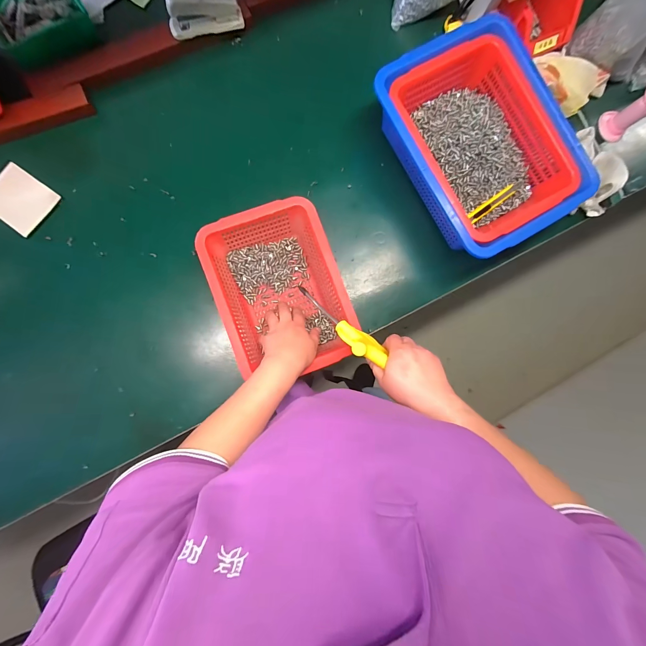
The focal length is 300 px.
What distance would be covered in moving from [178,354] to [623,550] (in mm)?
631

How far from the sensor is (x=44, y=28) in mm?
488

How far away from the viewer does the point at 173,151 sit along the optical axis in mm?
554

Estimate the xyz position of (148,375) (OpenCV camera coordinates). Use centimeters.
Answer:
(-32.3, 9.6, 55.8)

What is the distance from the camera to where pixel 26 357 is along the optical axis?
565 millimetres

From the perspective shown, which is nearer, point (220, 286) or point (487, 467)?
point (487, 467)

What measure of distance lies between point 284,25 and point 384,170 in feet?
1.067

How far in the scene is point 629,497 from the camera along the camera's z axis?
1.486 ft

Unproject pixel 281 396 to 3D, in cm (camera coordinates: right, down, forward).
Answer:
(-5.4, 9.5, 39.2)

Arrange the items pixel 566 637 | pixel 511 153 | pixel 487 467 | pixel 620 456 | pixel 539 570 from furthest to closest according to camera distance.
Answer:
pixel 511 153 > pixel 620 456 > pixel 487 467 > pixel 539 570 > pixel 566 637

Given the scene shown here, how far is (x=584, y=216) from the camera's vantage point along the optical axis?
614 mm

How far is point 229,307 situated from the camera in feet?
1.567

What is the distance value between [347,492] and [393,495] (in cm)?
3.3

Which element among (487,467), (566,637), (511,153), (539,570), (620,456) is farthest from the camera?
(511,153)

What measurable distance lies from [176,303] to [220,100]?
0.397 m

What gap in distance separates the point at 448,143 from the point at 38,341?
0.827 metres

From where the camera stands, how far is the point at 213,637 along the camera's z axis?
0.491 ft

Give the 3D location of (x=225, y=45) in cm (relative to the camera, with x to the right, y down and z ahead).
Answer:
(-18.1, -51.4, 55.8)

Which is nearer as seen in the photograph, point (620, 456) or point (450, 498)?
point (450, 498)

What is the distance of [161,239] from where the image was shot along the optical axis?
1.805ft

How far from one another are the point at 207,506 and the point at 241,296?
37.9cm

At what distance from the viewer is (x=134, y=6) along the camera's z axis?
548 millimetres

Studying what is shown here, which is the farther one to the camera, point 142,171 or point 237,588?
point 142,171
